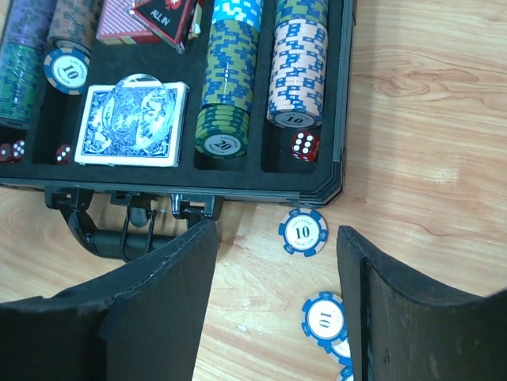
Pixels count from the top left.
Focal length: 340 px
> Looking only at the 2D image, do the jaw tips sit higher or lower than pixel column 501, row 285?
Higher
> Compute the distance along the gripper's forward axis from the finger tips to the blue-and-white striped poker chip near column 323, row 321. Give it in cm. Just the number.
0.5
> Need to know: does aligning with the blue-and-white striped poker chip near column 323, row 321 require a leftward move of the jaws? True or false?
False
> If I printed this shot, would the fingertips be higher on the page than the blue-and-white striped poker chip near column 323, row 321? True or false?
True
